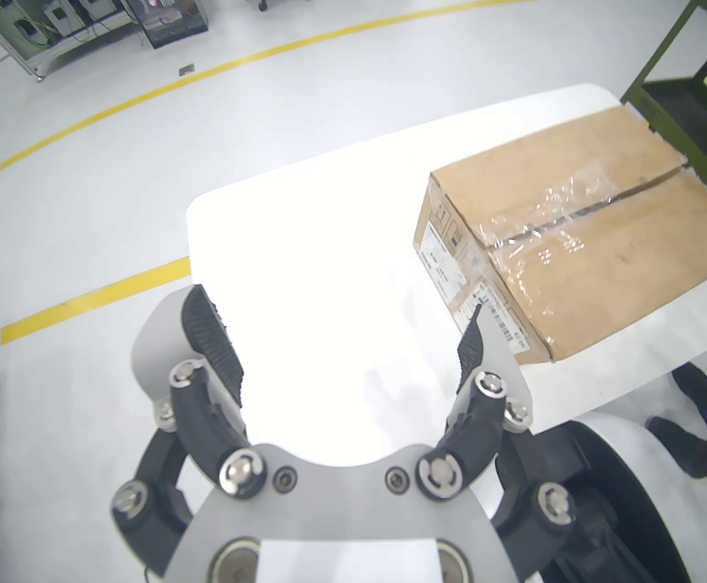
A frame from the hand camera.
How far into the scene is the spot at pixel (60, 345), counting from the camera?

112.9 centimeters.

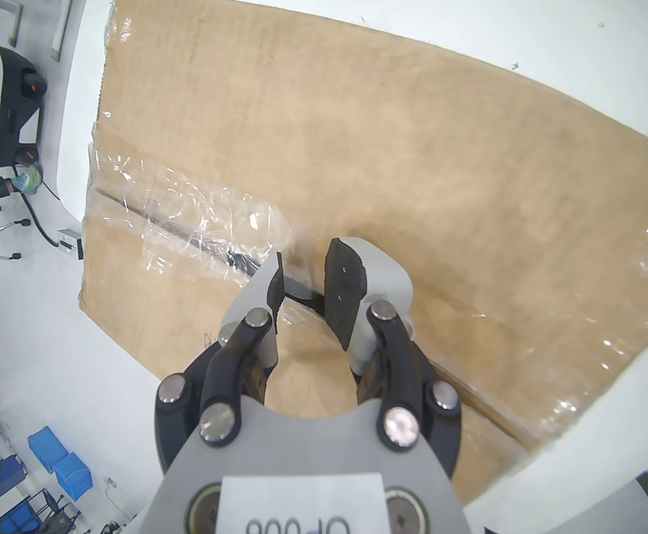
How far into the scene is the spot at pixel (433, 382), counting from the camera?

6.8 centimeters.

